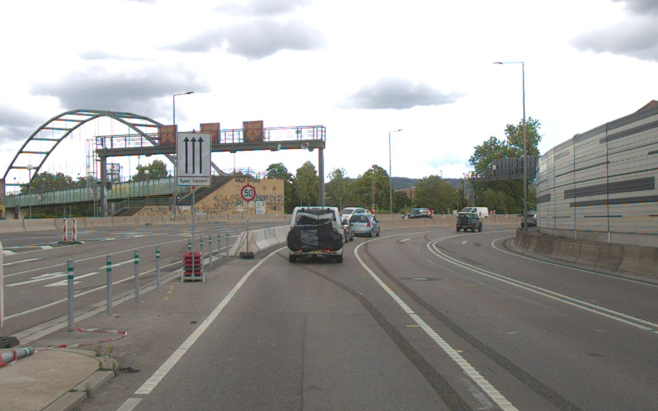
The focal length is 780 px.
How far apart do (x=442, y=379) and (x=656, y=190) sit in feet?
66.6

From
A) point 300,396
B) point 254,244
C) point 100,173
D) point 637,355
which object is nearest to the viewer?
point 300,396

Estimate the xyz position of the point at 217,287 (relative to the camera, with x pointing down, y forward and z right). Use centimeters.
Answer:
(184, 1831, -264)

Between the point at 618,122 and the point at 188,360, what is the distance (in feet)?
79.7

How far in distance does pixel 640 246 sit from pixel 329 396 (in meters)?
22.9

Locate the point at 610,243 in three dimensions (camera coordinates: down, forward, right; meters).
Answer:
(1.23, 26.05, 9.42)

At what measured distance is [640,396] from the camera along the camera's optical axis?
7.11 meters

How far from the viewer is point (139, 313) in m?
13.0

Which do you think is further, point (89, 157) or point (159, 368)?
point (89, 157)

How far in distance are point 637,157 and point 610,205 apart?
10.2ft

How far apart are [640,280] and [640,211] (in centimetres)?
590

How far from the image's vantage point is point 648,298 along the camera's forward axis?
16.4 metres

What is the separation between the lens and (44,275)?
21.6 metres

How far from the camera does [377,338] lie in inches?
408

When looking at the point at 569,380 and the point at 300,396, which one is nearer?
the point at 300,396

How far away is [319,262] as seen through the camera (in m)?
27.9

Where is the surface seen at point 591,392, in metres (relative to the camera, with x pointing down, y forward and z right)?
(1.66, 7.23, 2.44)

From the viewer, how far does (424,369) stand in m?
8.27

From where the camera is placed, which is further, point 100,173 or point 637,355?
point 100,173

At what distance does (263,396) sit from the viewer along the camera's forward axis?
6.96 m

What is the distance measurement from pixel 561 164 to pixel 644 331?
28.4 metres

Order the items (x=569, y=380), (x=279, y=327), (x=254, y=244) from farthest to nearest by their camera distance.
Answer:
(x=254, y=244) > (x=279, y=327) > (x=569, y=380)

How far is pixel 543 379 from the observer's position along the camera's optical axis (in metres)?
7.82
